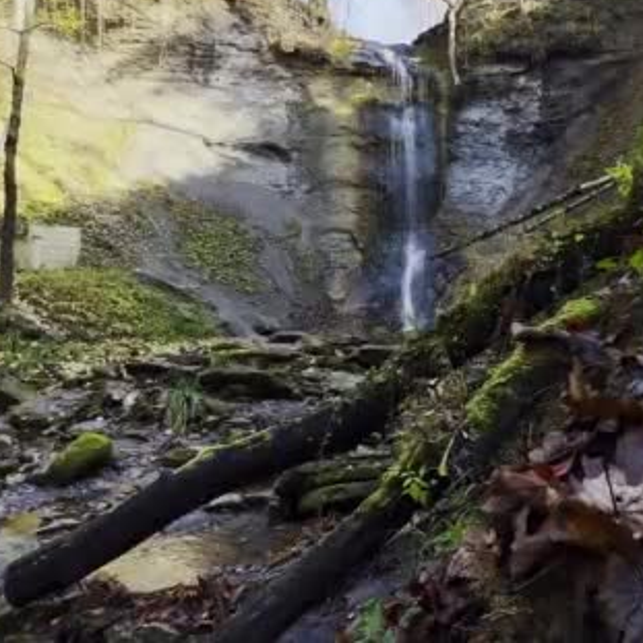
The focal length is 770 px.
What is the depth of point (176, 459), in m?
6.648
